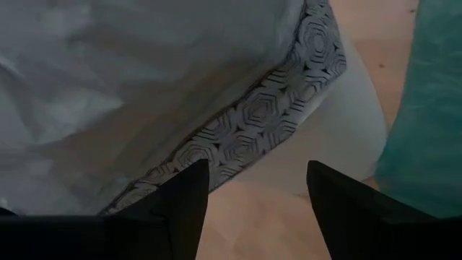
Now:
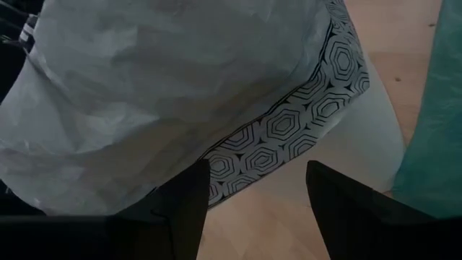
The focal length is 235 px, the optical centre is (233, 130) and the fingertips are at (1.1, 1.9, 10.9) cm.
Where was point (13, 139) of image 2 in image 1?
out of view
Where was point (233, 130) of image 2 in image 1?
[208, 117]
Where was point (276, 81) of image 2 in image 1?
[249, 64]
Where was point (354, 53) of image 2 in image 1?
[329, 34]
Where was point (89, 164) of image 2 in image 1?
[56, 157]
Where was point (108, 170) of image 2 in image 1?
[76, 163]
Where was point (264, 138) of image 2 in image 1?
[241, 125]
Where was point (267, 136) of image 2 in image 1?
[244, 124]
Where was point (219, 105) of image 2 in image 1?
[190, 91]
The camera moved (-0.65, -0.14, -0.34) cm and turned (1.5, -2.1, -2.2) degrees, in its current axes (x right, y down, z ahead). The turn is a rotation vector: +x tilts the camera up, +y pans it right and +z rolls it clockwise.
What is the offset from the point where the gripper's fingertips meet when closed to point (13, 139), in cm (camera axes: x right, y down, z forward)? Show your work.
In image 1: out of view, so can't triangulate
Depth ≈ 8.7 cm
Right of the camera = (x − centre x) × depth / focal length = (13 − 233) × 8.7 / 235 = -8.1 cm
Down from the camera = (y − centre y) × depth / focal length = (139 − 130) × 8.7 / 235 = 0.3 cm
From the fingertips = (right, down, depth) − fingertips = (-8.1, 0.3, 8.7) − (1.1, 1.9, 10.9) = (-9.2, -1.6, -2.2) cm
Would closing now pinch that exact spot? no
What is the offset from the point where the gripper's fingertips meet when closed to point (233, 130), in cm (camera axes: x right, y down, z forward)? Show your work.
In image 1: (208, 117)
Lens distortion: small
With the camera's turn undone = (208, 117) rotated by (-1.5, 2.1, 2.2) degrees = (217, 122)
Shift in x = 217 − 233 = -16 px
Pixels from centre = 217 − 233 = -16 px
Depth = (focal length × move right − pixels from centre × move ahead) / shift = (235 × (-0.65) − (-16) × (-0.34)) / (-16) = (-152.75 − 5.44) / (-16) = -158.19 / (-16) = 9.9 cm
Right of the camera = (x − centre x) × depth / focal length = (233 − 233) × 9.9 / 235 = 0.0 cm
Down from the camera = (y − centre y) × depth / focal length = (130 − 130) × 9.9 / 235 = 0.0 cm
From the fingertips = (right, down, depth) − fingertips = (0.0, 0.0, 9.9) − (1.1, 1.9, 10.9) = (-1.1, -1.9, -1.0) cm
Would closing now pinch that exact spot? no
